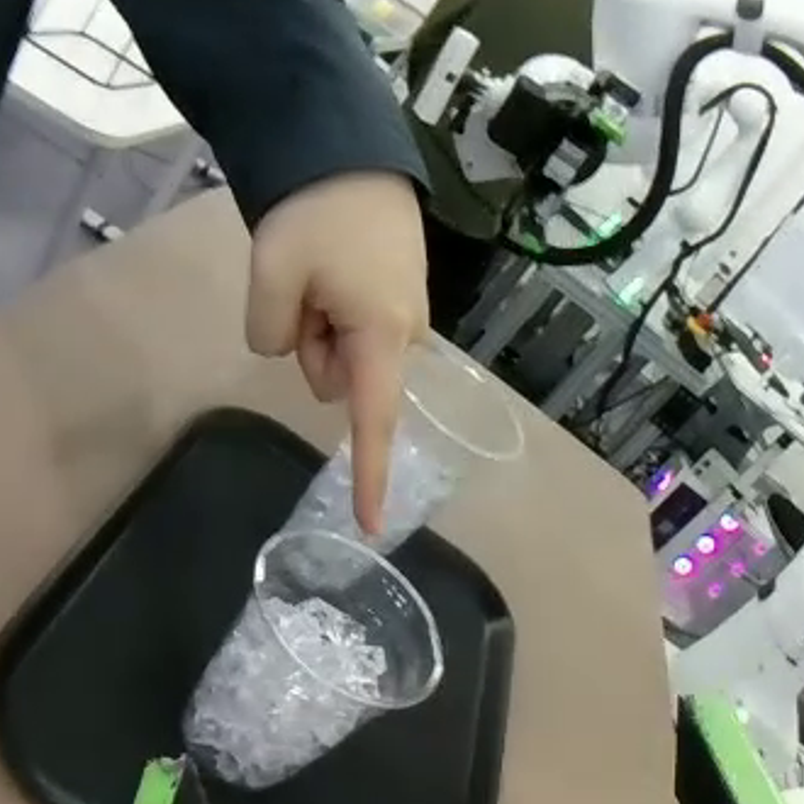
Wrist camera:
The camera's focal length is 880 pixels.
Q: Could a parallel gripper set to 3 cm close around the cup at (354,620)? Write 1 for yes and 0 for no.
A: 0
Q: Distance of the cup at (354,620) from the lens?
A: 40.5 cm.
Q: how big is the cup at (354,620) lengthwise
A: 11.8 cm.
